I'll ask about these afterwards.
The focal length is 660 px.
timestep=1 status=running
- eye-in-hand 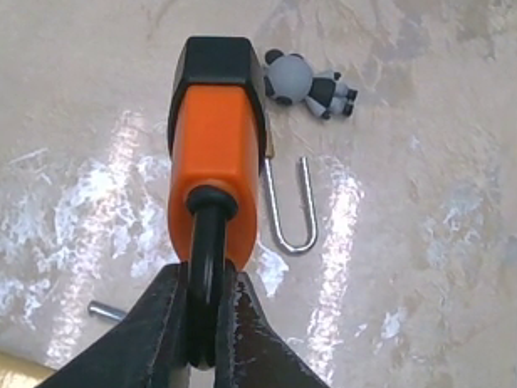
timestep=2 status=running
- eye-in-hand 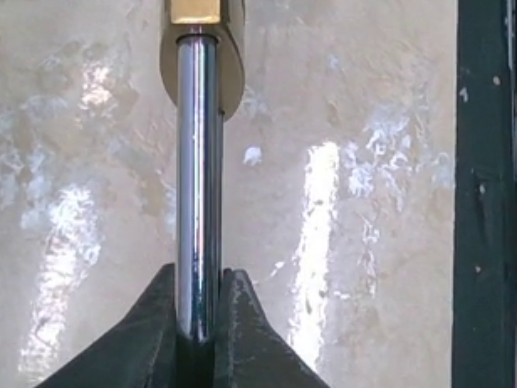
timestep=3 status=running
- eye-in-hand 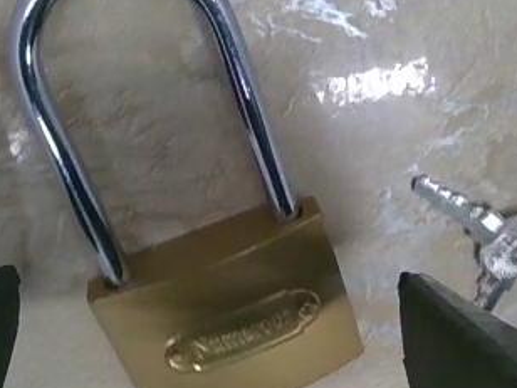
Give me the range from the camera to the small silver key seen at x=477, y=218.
0.17 m.
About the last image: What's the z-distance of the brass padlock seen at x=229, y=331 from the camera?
0.15 m.
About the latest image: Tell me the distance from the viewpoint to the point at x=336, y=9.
0.14 m.
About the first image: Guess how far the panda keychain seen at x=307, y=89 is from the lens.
0.37 m.
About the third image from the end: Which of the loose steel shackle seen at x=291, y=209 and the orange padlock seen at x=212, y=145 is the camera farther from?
The loose steel shackle.
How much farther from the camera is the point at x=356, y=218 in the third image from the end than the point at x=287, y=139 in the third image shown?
0.21 m.
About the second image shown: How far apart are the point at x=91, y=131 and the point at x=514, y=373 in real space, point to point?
0.24 m.
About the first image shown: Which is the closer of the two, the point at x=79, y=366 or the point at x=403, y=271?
The point at x=79, y=366.
